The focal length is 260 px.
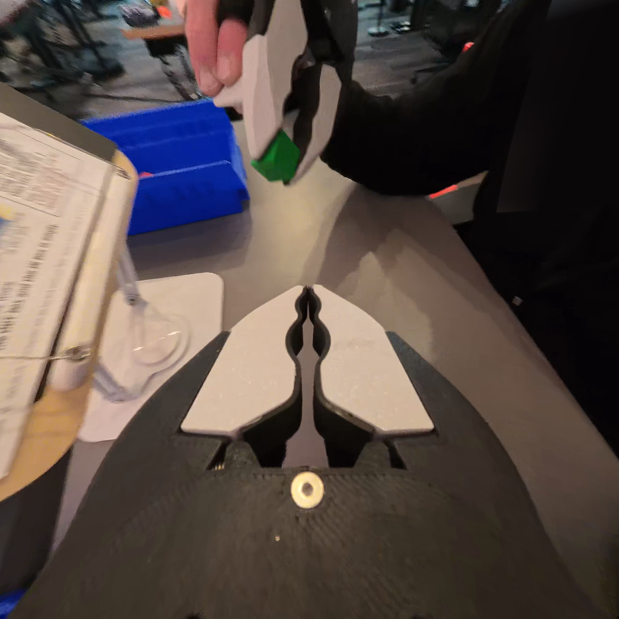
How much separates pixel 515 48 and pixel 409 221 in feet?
0.71

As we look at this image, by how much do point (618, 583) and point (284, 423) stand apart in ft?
1.23

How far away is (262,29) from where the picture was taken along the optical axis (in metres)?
0.13

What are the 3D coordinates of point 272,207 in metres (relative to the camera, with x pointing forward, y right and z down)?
(0.485, -0.068, -0.190)

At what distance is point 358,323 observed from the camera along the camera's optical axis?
99mm

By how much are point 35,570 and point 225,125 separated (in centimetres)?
68.3

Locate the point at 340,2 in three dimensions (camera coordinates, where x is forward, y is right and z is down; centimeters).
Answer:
(17.3, 2.1, -20.5)

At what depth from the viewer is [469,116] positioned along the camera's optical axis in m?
0.33

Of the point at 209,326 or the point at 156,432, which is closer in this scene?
the point at 156,432

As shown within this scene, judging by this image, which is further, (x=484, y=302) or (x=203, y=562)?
(x=484, y=302)

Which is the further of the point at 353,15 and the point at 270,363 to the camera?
the point at 353,15

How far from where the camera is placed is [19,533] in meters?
0.26

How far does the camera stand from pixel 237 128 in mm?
631

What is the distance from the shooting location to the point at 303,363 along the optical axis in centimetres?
33.3

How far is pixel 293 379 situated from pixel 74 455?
37.1 cm

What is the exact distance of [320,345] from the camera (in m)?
0.10

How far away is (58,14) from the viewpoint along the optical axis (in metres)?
3.20
